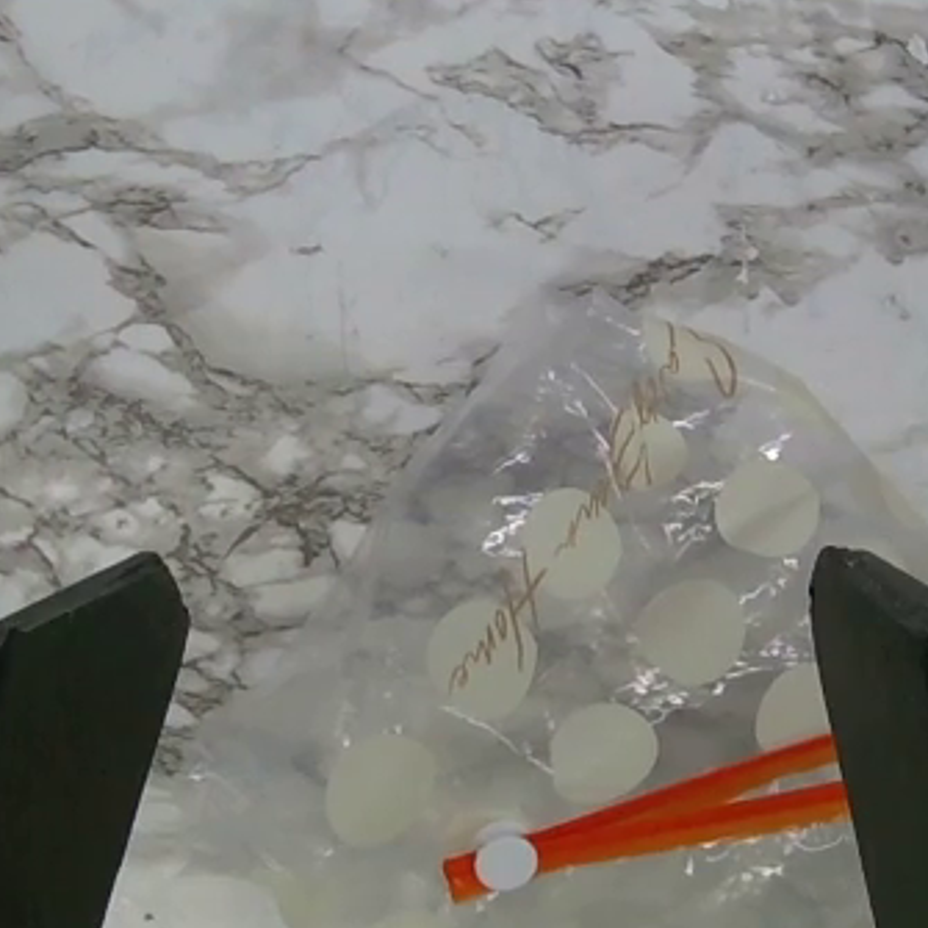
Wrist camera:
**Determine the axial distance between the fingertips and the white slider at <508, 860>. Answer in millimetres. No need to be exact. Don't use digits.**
twelve millimetres

